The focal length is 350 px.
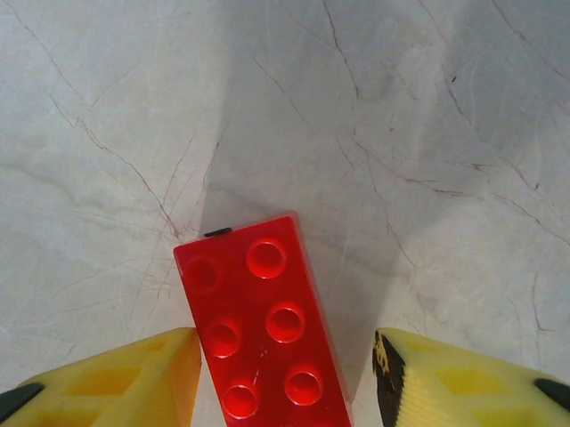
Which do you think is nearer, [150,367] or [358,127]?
[150,367]

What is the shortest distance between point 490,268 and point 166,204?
0.096 metres

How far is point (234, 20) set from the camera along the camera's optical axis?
0.100m

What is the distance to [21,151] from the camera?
0.110 m

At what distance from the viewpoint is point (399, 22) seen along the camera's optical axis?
9.6 cm

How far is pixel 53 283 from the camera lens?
113mm

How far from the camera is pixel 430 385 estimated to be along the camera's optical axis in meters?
0.062

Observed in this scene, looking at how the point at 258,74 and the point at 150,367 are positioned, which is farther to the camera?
the point at 258,74

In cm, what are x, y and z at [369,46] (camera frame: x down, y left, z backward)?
(-4.7, -2.5, -9.7)

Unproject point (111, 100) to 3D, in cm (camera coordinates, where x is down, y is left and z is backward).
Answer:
(-3.5, 5.1, -10.6)

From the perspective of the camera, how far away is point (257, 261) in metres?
0.084

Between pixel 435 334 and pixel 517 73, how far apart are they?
0.249ft

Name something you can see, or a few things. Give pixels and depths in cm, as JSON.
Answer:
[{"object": "red brick", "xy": [263, 347], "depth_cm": 8.5}]

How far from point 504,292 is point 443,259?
0.019m

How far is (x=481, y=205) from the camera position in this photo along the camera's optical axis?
0.319 feet

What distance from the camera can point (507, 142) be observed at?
0.313 feet

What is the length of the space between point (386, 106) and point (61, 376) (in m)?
0.099
